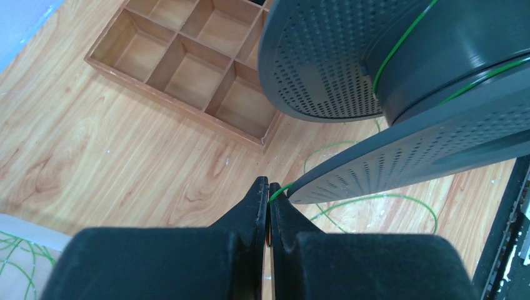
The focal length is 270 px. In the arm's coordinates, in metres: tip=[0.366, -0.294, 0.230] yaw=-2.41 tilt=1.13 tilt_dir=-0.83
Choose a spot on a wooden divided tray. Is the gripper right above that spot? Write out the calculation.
Wooden divided tray: at (174, 49)
Where the gripper would land: (272, 208)
Gap right in the image: about -0.136 m
Gap up in the image: about 0.205 m
Image right, in the arm's axes = (cos(yaw), sin(yaw)) = (cos(-2.41), sin(-2.41)) = (-0.744, -0.668)
Image up, in the arm's axes = (-sin(yaw), cos(yaw)) = (0.668, -0.744)
Move = gap right * image right + gap up * image up = -0.136 * (-0.744, -0.668) + 0.205 * (0.668, -0.744) = (0.238, -0.062) m
Target = tip + move = (0.366, -0.294) + (0.238, -0.062) = (0.604, -0.356) m
Length of the move = sqrt(0.238^2 + (-0.062)^2) = 0.246 m
Lined up (within 0.02 m)? 0.246 >= 0.02, so no
